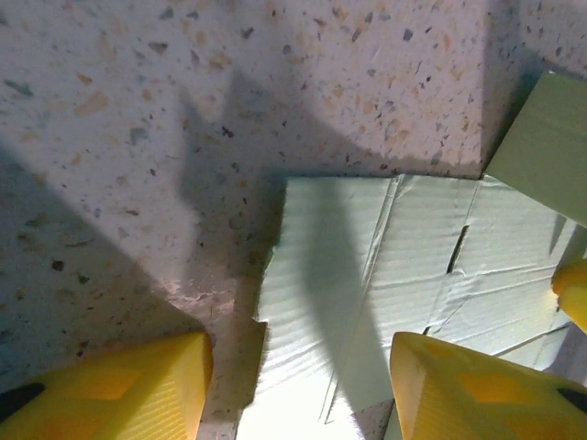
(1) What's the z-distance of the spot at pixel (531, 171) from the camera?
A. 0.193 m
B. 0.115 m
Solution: B
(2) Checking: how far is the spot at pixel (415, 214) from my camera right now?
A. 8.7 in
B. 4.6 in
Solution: B
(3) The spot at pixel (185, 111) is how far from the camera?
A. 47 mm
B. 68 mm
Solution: B
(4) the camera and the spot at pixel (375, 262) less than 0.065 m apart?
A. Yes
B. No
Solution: B
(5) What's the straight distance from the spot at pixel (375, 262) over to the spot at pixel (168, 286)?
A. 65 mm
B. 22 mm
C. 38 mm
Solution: A
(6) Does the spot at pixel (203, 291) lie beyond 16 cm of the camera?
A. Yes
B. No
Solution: B
